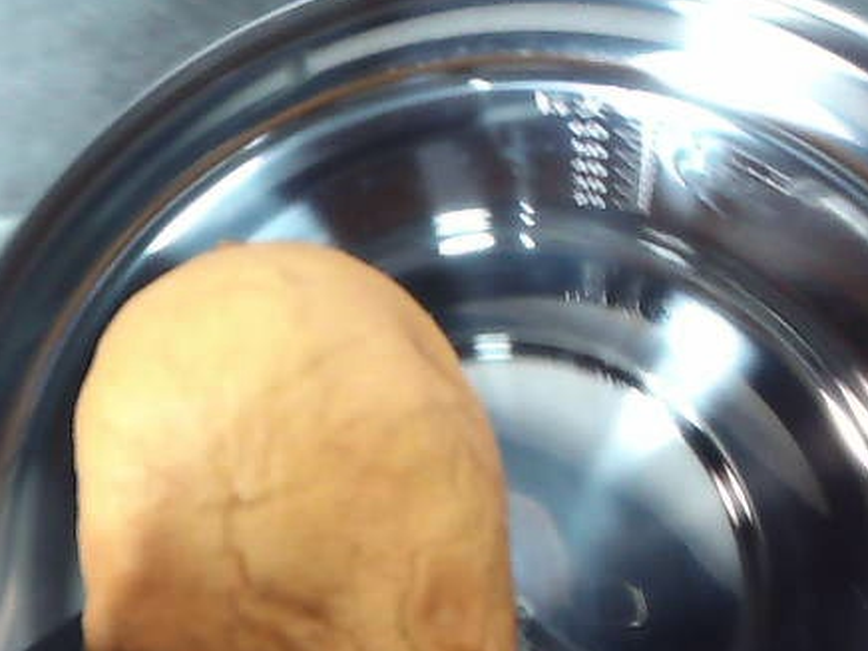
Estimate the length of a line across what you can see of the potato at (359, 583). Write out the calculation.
Actual size ~ 4.8 cm
Edge pixels: (87, 598), (510, 576)
Size in pixels = sqrt((510 - 87)**2 + (598 - 576)**2) = 424 px
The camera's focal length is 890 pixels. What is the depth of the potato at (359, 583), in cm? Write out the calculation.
Distance from the camera = focal length * actual size / size in pixels = 890 * 4.8 / 424 = 10.1 cm
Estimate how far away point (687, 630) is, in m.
0.238
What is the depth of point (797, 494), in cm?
22.4
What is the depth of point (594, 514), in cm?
24.9
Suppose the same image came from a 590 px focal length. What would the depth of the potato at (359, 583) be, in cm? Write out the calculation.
Distance from the camera = focal length * actual size / size in pixels = 590 * 4.8 / 424 = 6.7 cm
